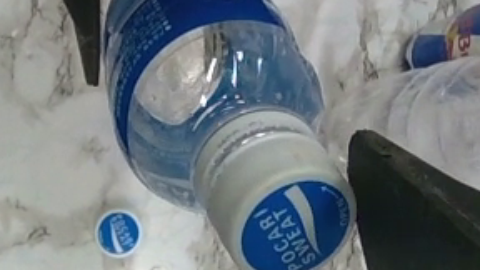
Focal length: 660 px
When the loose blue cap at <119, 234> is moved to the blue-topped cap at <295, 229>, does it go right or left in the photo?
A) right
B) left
A)
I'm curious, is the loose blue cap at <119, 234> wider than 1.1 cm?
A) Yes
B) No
A)
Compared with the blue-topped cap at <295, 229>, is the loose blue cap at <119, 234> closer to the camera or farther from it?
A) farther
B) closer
A)
